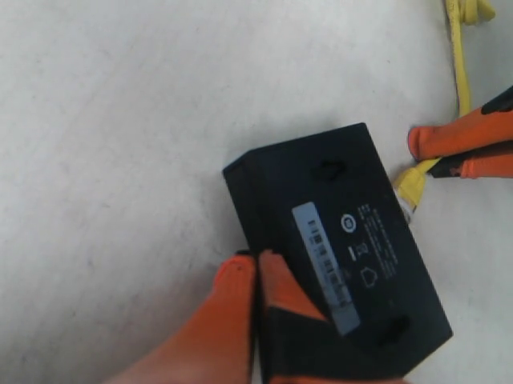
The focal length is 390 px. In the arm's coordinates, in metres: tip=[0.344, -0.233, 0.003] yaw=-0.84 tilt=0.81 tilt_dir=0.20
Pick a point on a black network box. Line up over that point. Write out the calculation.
Black network box: pixel (314, 198)
Going straight down, the gripper lands at: (238, 281)
Gap right in the picture: about 0.014 m
Gap up in the picture: about 0.024 m
Picture right, in the arm's axes = (cos(yaw), sin(yaw)) = (cos(-0.84), sin(-0.84)) = (0.667, -0.745)
Picture up, in the arm's axes = (-sin(yaw), cos(yaw)) = (0.745, 0.667)
Move = gap right * picture right + gap up * picture up = 0.014 * (0.667, -0.745) + 0.024 * (0.745, 0.667) = (0.027, 0.006) m
Target = tip + move = (0.344, -0.233) + (0.027, 0.006) = (0.371, -0.227) m
Length of the move = sqrt(0.027^2 + 0.006^2) = 0.028 m
Lined up to begin with (within 0.02 m)? 0.028 >= 0.02, so no
